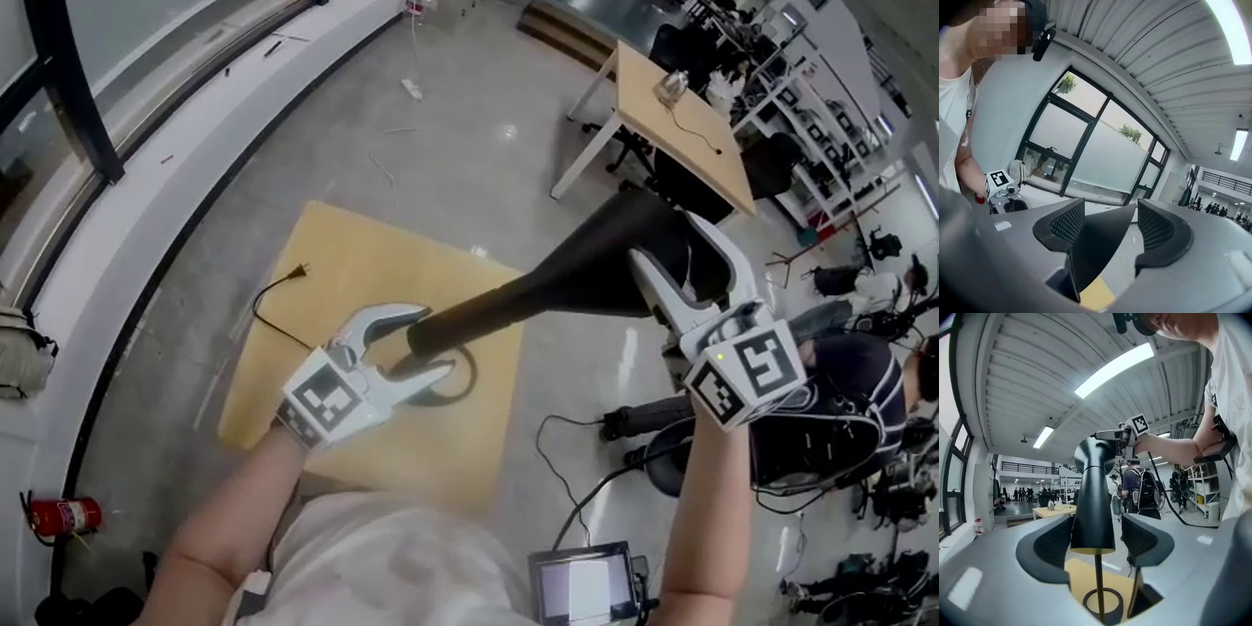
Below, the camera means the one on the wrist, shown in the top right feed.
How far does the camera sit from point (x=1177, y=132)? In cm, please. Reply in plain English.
The camera sees point (x=1177, y=132) at a depth of 192.1 cm.
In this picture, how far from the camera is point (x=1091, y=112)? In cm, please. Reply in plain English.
Along the camera's viewing axis, point (x=1091, y=112) is 162.2 cm out.
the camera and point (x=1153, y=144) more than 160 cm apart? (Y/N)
Y
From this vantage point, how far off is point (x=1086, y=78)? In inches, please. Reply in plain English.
Point (x=1086, y=78) sits 56.8 in from the camera.
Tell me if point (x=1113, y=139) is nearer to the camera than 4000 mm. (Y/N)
Y
